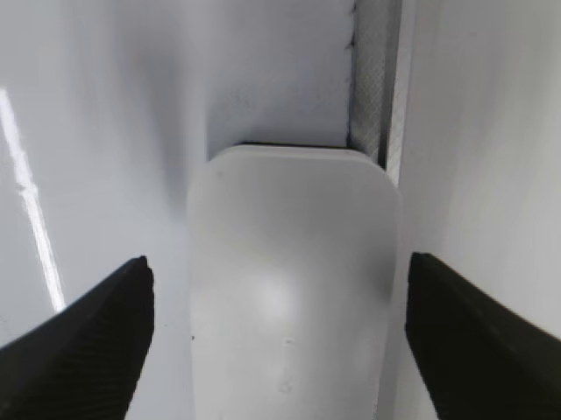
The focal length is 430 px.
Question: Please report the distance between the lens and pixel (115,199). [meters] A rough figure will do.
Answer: Maybe 0.16 meters.

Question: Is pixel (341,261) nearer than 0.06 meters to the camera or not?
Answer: No.

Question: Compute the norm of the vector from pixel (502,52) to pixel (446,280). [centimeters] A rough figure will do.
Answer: I get 8 centimeters.

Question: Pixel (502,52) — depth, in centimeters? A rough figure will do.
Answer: Approximately 14 centimeters.

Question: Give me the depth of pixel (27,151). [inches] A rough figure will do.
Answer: Somewhere near 6 inches.

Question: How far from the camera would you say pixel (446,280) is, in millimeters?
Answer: 101 millimeters from the camera.

